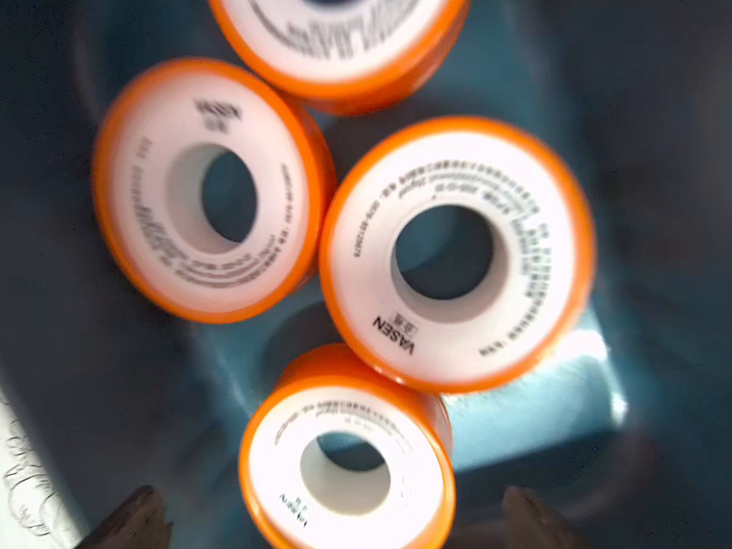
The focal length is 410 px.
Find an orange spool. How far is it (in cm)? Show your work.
Position in the image: (466, 343)
Endpoints: (320, 254), (595, 254)
Apparent size = 595 - 320 = 275 px
Actual size ≈ 7.1 cm
Distance = focal length · actual size / apparent size = 410 · 7.1 / 275 = 10.6 cm
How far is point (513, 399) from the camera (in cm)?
13.9
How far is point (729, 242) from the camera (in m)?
0.077
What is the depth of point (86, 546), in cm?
6.7
